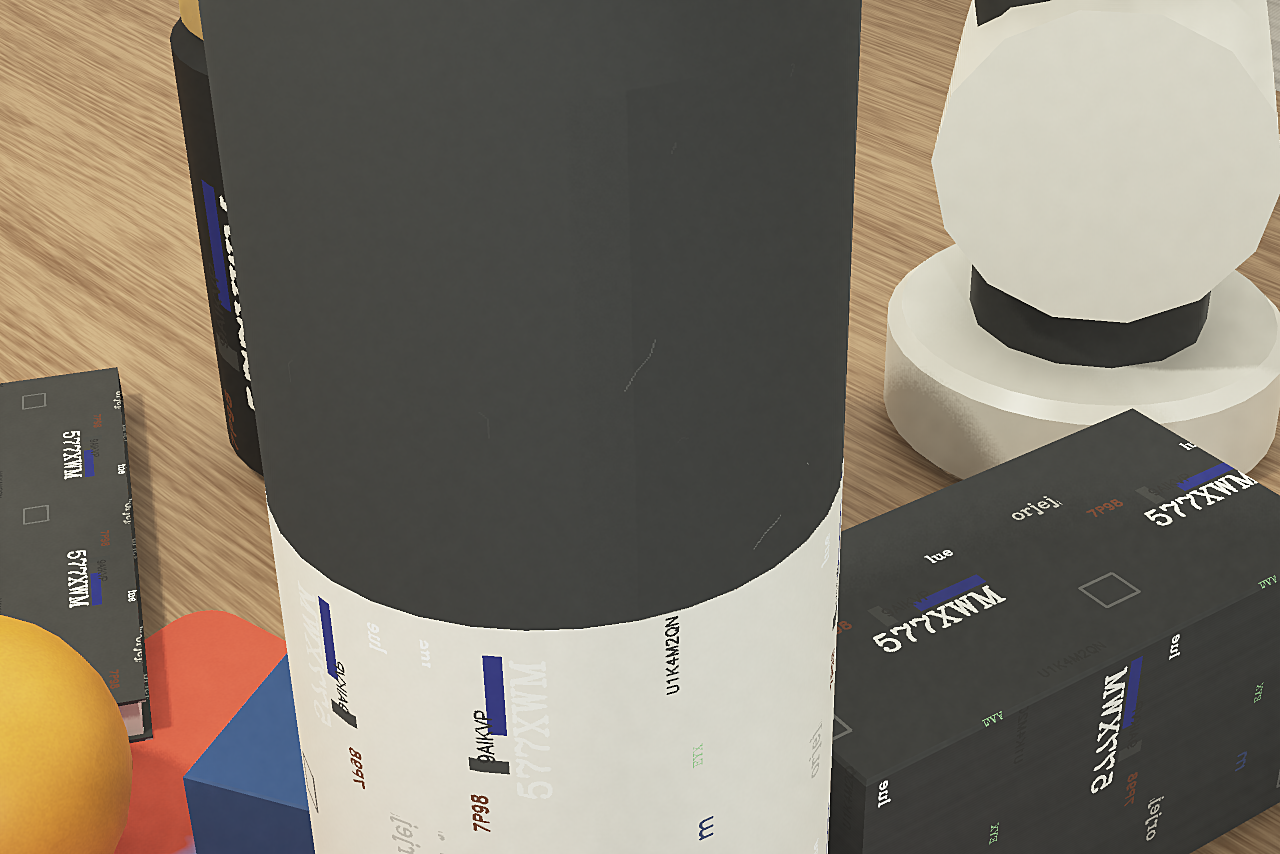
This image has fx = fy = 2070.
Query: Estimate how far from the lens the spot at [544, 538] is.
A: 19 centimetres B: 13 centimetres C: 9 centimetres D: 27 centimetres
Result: D
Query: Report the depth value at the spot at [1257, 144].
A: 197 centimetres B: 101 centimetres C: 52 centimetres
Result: C
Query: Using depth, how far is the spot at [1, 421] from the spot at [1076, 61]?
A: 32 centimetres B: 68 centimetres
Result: A
